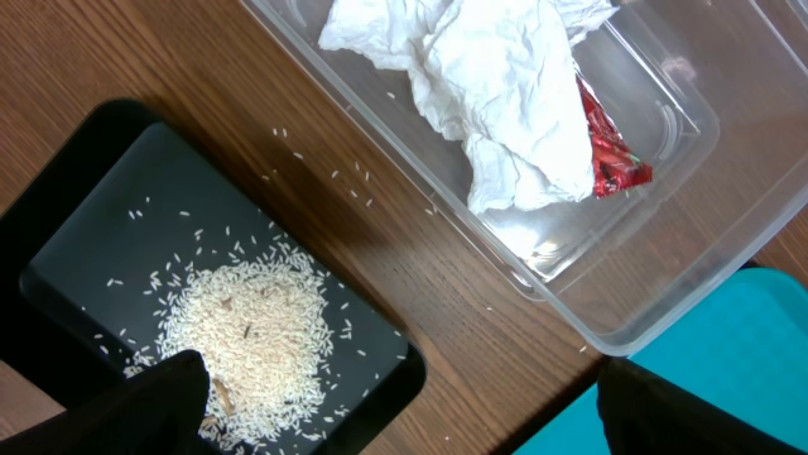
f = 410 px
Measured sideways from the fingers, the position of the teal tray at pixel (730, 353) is 261 millimeters to the right.
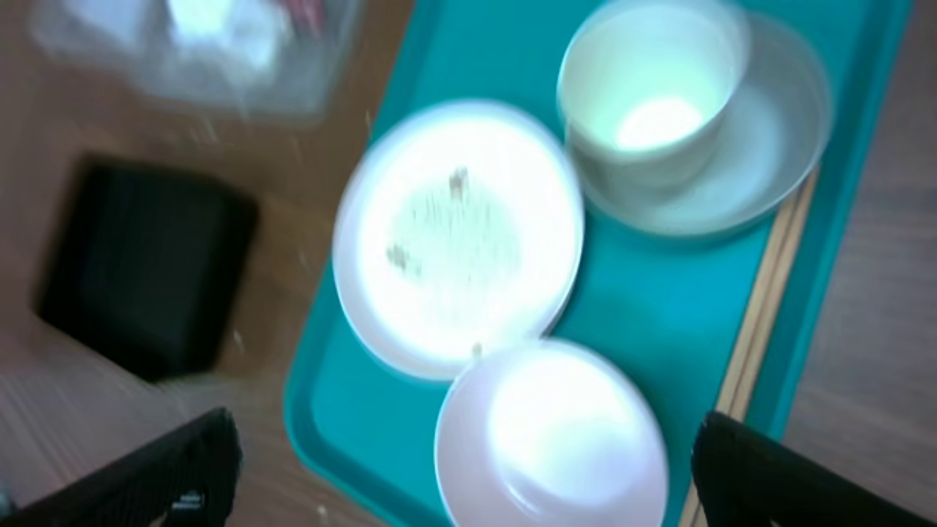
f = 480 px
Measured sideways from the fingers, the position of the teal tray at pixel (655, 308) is 109 millimeters to the right.
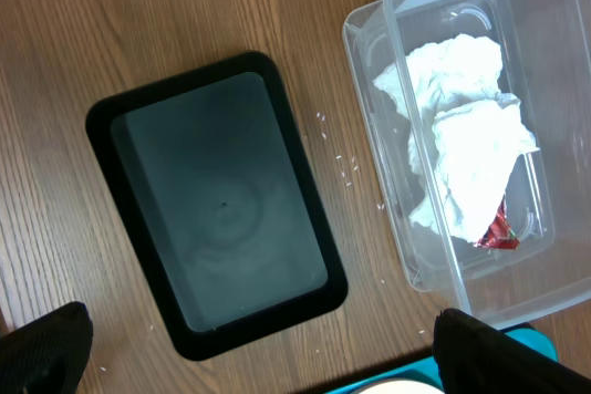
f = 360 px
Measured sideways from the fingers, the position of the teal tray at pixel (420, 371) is 187 millimeters to the right.
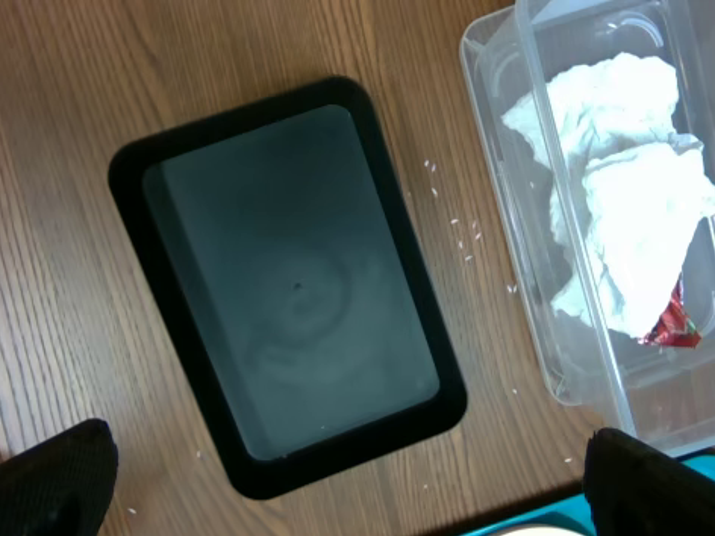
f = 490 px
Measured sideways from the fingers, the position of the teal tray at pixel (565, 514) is 187 millimeters to the right.
